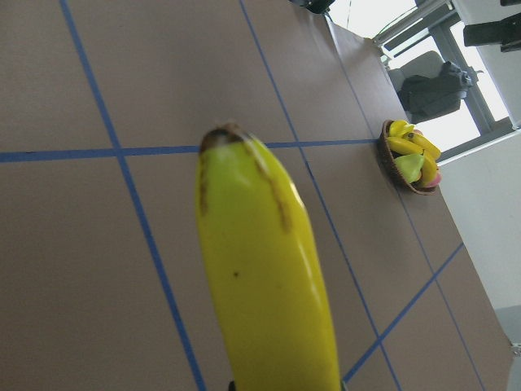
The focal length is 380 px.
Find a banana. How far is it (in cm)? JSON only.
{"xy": [256, 234], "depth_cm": 10.4}
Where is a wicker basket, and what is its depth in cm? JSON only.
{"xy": [384, 151], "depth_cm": 96.7}
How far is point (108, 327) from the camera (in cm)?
35.7
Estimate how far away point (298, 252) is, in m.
0.11
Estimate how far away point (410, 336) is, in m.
0.76
